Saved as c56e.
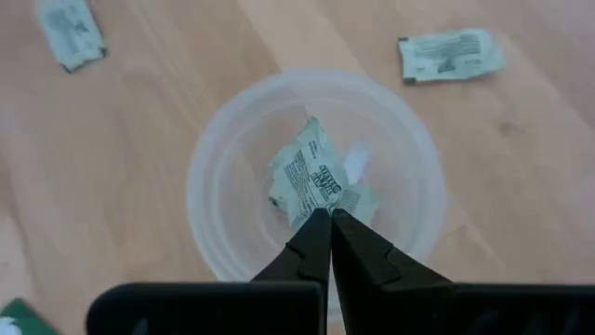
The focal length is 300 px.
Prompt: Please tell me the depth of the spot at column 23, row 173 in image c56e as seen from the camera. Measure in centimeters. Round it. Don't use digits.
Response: Nineteen centimetres.

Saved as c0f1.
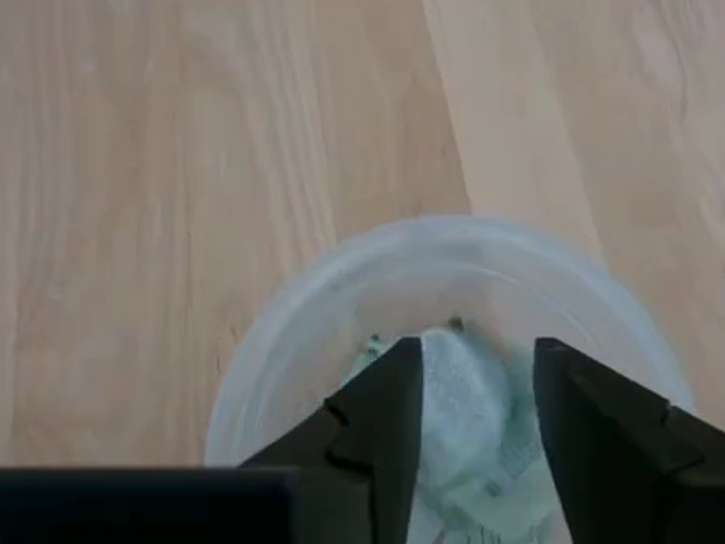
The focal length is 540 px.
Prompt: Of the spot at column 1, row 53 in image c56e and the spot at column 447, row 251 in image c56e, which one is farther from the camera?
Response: The spot at column 1, row 53 in image c56e.

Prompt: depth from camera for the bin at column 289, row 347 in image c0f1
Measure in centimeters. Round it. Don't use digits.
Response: Sixteen centimetres.

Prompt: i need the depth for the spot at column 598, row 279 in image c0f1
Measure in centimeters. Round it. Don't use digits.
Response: Seventeen centimetres.

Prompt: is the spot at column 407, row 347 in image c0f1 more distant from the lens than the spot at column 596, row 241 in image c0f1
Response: Nope.

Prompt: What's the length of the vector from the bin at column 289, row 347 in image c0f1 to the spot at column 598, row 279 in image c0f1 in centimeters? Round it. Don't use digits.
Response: Ten centimetres.

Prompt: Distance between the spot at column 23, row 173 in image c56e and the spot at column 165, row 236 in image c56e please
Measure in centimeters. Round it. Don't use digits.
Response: Ten centimetres.

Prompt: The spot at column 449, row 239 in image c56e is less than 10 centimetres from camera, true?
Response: Nope.

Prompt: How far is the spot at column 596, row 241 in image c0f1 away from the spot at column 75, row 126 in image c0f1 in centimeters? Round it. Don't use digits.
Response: Eighteen centimetres.

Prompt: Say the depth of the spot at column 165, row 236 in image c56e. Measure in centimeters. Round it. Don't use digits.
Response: Seventeen centimetres.

